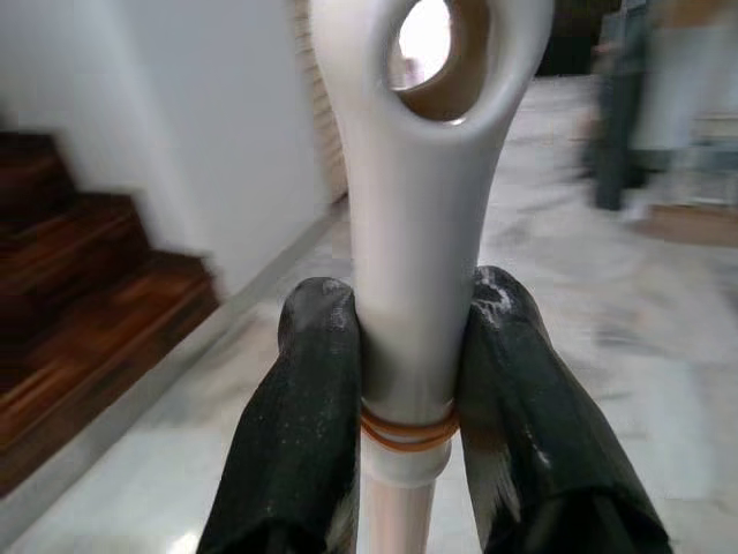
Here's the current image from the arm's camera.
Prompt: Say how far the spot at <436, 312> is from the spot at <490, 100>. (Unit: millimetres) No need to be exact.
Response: 33 millimetres

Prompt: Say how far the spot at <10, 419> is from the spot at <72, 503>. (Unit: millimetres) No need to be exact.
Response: 205 millimetres

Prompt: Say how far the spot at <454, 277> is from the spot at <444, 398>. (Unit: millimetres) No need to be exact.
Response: 29 millimetres

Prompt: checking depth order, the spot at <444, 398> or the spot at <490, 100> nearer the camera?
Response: The spot at <490, 100>

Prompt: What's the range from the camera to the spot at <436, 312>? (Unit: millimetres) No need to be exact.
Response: 76 millimetres

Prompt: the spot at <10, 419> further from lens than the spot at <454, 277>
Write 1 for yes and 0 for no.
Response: 1

